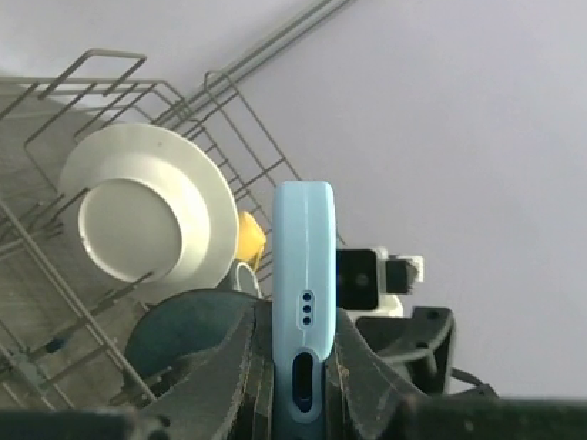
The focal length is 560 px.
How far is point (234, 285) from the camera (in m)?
0.703
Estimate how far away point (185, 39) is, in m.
0.913
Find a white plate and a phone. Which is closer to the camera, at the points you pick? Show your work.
White plate: pixel (154, 214), depth ≈ 55.5 cm
Phone: pixel (302, 204), depth ≈ 11.1 cm
Comparison: 11.1 < 55.5
Closer: phone
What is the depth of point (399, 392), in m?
0.088
